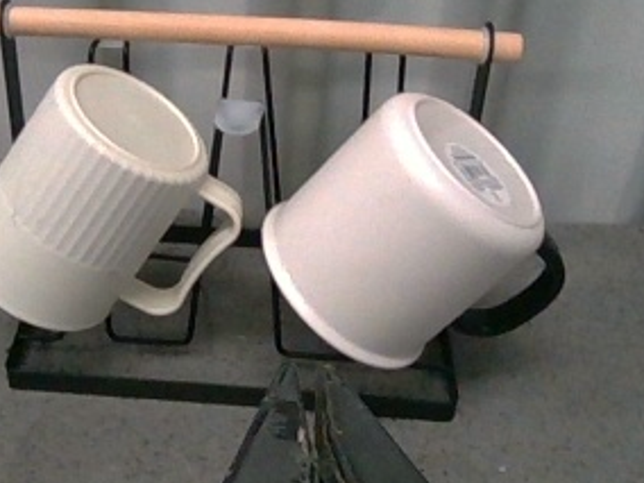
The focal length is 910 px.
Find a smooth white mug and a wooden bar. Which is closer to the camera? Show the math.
Smooth white mug: pixel (105, 162), depth ≈ 35.6 cm
Wooden bar: pixel (159, 26), depth ≈ 41.6 cm
Compare the depths: 35.6 < 41.6
Closer to the camera: smooth white mug
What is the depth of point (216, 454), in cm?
42.5
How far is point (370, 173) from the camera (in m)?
0.361
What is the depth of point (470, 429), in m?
0.440
